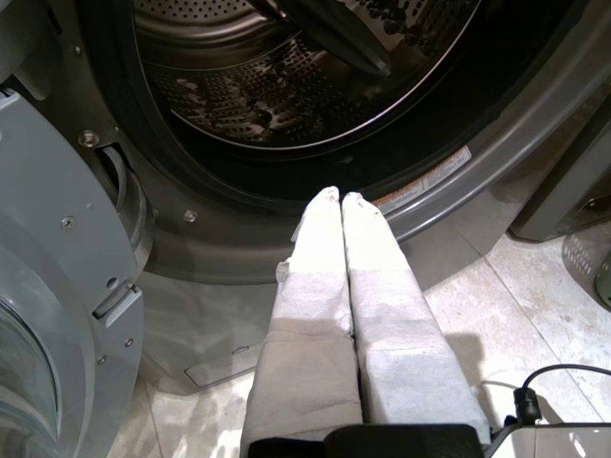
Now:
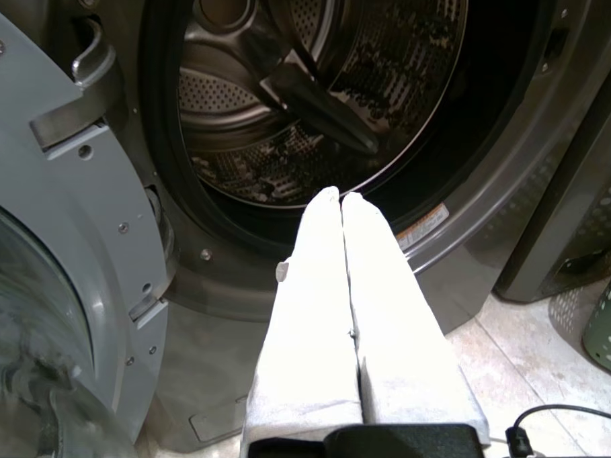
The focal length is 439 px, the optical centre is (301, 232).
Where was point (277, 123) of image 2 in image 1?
[275, 36]
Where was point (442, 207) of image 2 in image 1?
[464, 149]
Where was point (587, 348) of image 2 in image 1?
[599, 291]
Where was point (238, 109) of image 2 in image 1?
[228, 18]
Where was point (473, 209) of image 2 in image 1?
[499, 152]
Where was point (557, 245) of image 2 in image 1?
[584, 184]
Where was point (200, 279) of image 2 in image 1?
[185, 241]
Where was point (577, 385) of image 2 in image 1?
[585, 328]
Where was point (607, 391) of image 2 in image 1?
out of view
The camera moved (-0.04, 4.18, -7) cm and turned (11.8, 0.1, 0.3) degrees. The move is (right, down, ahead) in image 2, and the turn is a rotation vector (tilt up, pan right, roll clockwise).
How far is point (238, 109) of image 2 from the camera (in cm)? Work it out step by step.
Match in image 1: (228, 18)
Lens distortion: small
With the camera's turn undone = (228, 18) rotated by (-11.8, -0.1, -0.3) degrees = (232, 121)
Shift in y = 121 - 109 = 12 px
Pixels from centre = 121 - 232 = -111 px
Depth = (focal length * move down - pixels from centre * move ahead) / shift = (439 * 4.18 - (-111) * (-7)) / 12 = (1835.02 - 777) / 12 = 1058.02 / 12 = 88.2 cm
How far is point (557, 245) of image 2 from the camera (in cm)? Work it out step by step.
Match in image 1: (584, 184)
Lens distortion: small
With the camera's turn undone = (584, 184) rotated by (-11.8, -0.1, -0.3) degrees = (582, 273)
Shift in y = 273 - 245 = 28 px
Pixels from centre = 273 - 232 = 41 px
Depth = (focal length * move down - pixels from centre * move ahead) / shift = (439 * 4.18 - 41 * (-7)) / 28 = (1835.02 - (-287)) / 28 = 2122.02 / 28 = 75.8 cm
